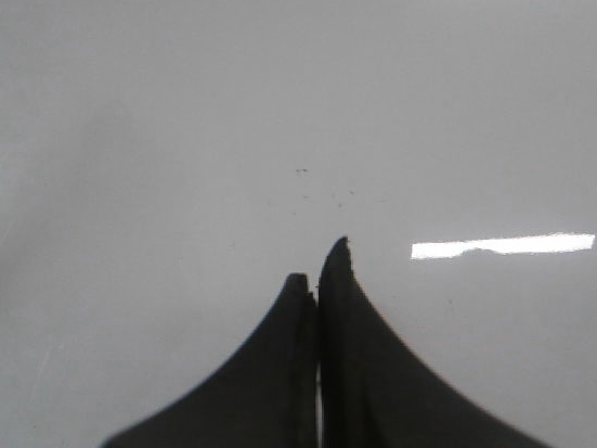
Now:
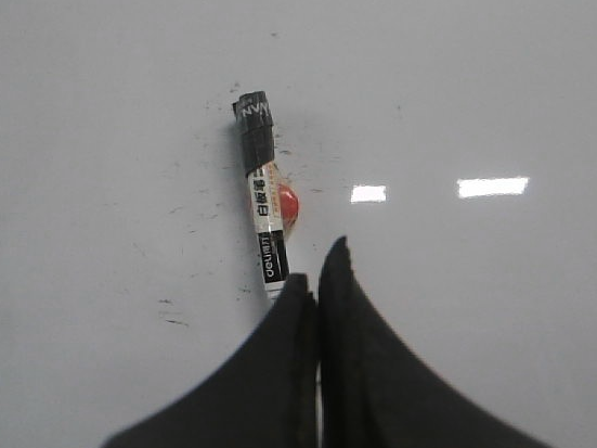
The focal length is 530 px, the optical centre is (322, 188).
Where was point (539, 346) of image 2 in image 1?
out of view
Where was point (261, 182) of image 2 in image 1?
hidden
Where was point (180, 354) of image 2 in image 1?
out of view
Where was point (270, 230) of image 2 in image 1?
hidden
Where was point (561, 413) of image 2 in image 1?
out of view
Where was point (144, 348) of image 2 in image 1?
out of view
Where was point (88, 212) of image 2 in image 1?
hidden
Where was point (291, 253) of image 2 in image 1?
hidden
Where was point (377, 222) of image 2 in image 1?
hidden
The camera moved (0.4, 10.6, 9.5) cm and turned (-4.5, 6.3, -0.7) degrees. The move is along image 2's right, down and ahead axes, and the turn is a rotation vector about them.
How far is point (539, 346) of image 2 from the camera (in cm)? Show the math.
Same point in image 1: out of view, so can't triangulate
Depth ≈ 32.0 cm
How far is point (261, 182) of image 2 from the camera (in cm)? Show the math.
Same point in image 1: hidden, so can't triangulate
Depth ≈ 30.4 cm
